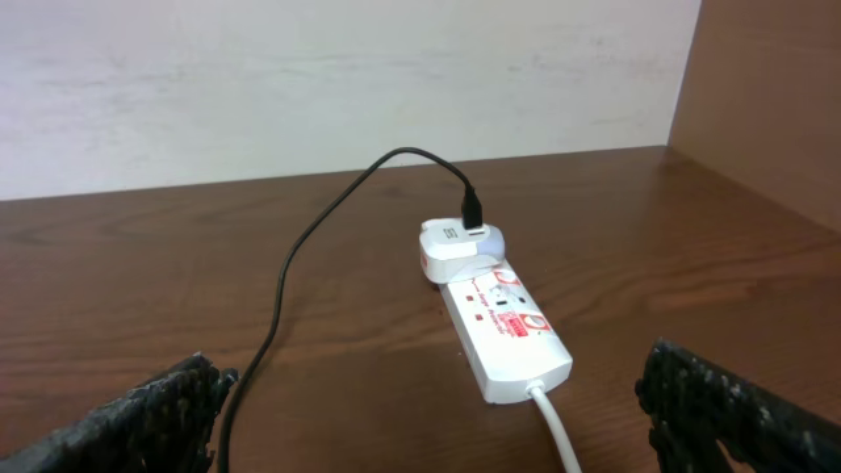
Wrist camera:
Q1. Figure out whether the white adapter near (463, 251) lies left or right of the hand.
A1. right

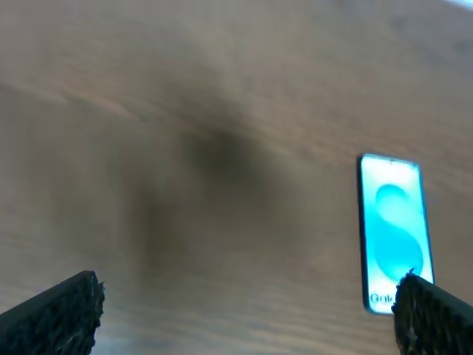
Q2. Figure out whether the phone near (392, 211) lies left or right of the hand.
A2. right

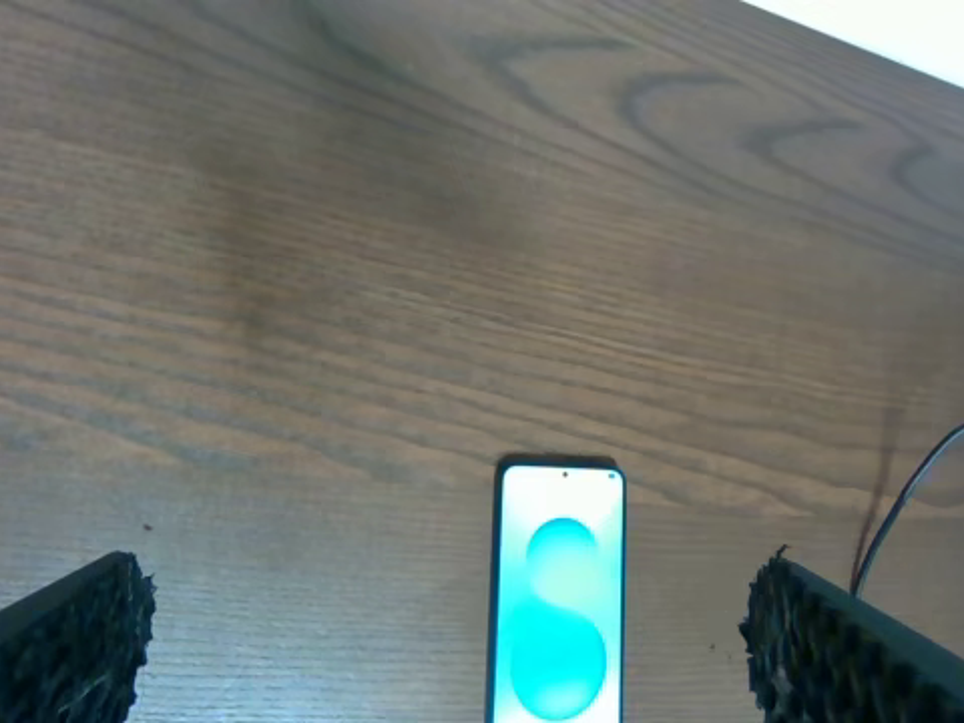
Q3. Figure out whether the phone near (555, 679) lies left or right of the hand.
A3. right

